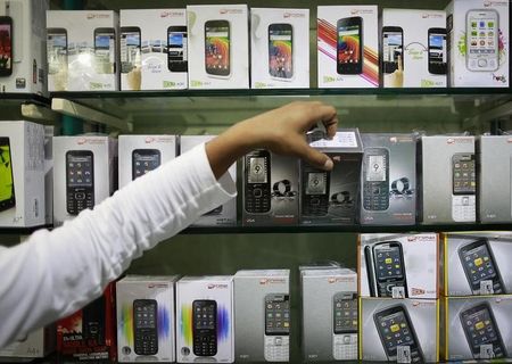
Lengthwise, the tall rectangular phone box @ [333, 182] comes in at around 0.18 m.
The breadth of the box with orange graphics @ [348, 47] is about 0.11 m.
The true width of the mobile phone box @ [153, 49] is 0.12 m.
